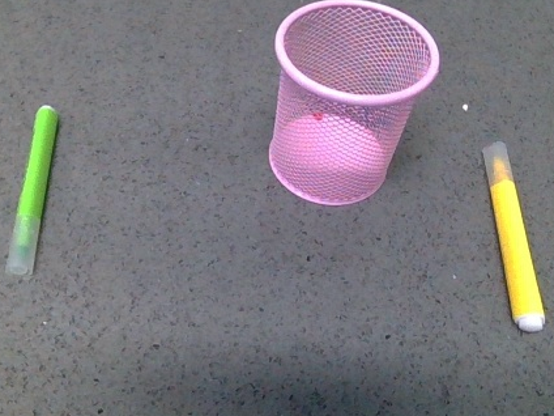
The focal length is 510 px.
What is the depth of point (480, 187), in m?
0.347
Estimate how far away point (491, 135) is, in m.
0.378
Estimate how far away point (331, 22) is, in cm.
32.3
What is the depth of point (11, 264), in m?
0.303
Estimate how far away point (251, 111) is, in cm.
38.7
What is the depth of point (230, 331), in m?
0.283
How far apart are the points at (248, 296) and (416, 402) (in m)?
0.102
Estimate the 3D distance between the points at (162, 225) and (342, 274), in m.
0.116
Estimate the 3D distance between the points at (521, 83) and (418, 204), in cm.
16.7
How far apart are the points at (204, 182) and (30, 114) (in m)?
0.146
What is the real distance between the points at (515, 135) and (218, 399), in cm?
29.0
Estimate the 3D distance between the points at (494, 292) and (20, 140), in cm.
32.8
